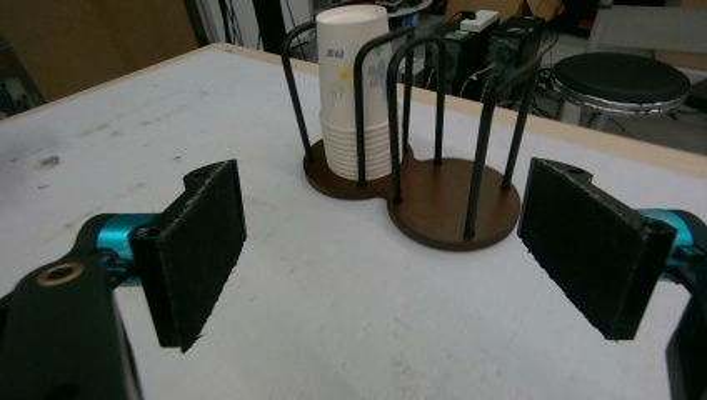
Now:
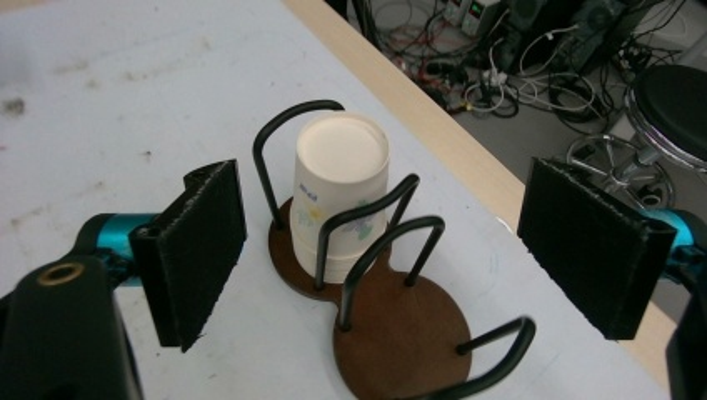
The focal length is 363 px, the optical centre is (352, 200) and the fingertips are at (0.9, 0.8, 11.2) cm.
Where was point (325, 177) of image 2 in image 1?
[345, 24]
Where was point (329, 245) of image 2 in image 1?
[364, 112]
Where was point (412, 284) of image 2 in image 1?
[440, 163]
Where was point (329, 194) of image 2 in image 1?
[350, 39]
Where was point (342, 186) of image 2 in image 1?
[359, 26]
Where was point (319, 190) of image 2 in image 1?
[342, 43]
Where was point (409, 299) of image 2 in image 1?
[444, 172]
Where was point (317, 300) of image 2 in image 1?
[365, 200]
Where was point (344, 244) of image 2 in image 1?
[375, 110]
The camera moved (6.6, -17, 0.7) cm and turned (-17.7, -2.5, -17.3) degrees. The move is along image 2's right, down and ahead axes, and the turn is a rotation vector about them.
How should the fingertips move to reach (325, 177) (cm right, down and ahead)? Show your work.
In image 1: (345, 24)
Lens distortion: small
Corrected for the turn = (345, 24) rotated by (17.7, 2.5, 17.3) degrees = (446, -134)
Parallax in y = -134 - 177 = -311 px
Pixels from centre = -134 - 200 = -334 px
Depth = (focal length · move down - pixels from centre · move ahead) / parallax = (363 · (-17) - (-334) · 0.7) / (-311) = (-6171 - (-233.8)) / (-311) = -5937.2 / (-311) = 19.1 cm
Right of the camera = (x - centre x) · depth / focal length = (325 - 352) · 19.1 / 363 = -1.4 cm
Down from the camera = (y - centre y) · depth / focal length = (177 - 200) · 19.1 / 363 = -1.2 cm
Offset = (right, down, depth) - fingertips = (-1.4, -1.2, 19.1) - (0.9, 0.8, 11.2) = (-2.3, -2.0, 7.9) cm
Between the fingers? no
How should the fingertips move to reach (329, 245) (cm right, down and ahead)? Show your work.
In image 1: (364, 112)
Lens distortion: small
Corrected for the turn = (364, 112) rotated by (17.7, 2.5, 17.3) degrees = (430, -8)
Parallax in y = -8 - 245 = -253 px
Pixels from centre = -8 - 200 = -208 px
Depth = (focal length · move down - pixels from centre · move ahead) / parallax = (363 · (-17) - (-208) · 0.7) / (-253) = (-6171 - (-145.6)) / (-253) = -6025.4 / (-253) = 23.8 cm
Right of the camera = (x - centre x) · depth / focal length = (329 - 352) · 23.8 / 363 = -1.5 cm
Down from the camera = (y - centre y) · depth / focal length = (245 - 200) · 23.8 / 363 = 3.0 cm
Offset = (right, down, depth) - fingertips = (-1.5, 3.0, 23.8) - (0.9, 0.8, 11.2) = (-2.4, 2.2, 12.6) cm
Between the fingers? no
